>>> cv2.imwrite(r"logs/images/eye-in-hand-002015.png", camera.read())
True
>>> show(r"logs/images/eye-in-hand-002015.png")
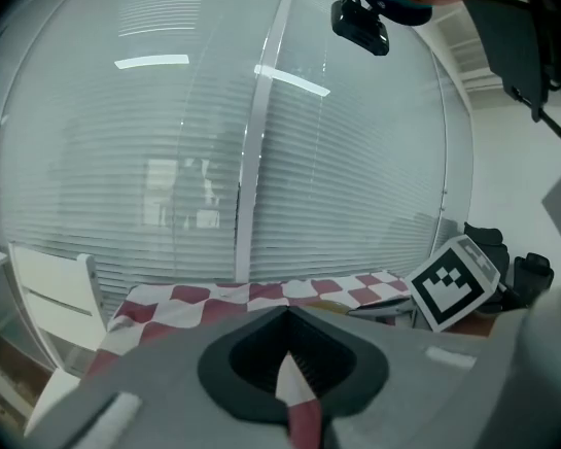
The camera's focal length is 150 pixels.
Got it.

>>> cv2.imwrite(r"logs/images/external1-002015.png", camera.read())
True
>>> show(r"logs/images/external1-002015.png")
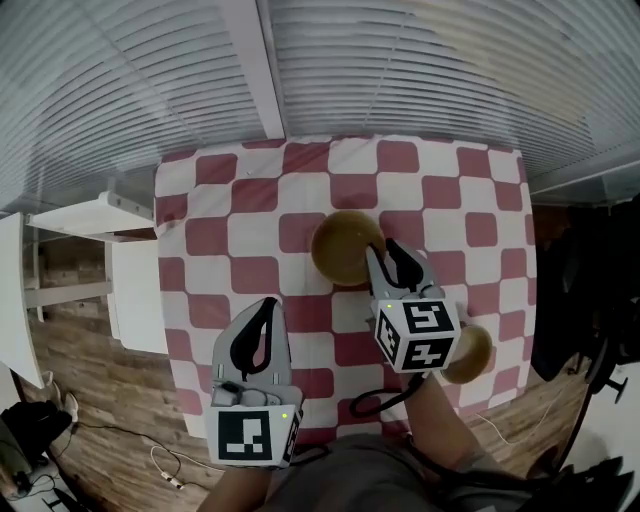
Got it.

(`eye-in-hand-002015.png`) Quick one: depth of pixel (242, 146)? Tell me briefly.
Looks like 317 mm.
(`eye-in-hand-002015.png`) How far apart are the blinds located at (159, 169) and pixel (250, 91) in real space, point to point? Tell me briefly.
About 267 mm apart.
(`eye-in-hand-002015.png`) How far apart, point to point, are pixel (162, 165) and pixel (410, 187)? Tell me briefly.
About 828 mm, straight-line.
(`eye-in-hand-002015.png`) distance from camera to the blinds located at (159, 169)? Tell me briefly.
Depth: 270 mm.
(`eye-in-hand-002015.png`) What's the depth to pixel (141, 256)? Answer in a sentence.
Its depth is about 288 mm.
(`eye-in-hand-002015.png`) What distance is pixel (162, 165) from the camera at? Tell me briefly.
Looks like 271 mm.
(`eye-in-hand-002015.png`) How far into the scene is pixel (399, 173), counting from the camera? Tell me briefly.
Somewhere near 490 mm.
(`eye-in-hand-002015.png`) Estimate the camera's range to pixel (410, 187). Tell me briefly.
Roughly 526 mm.
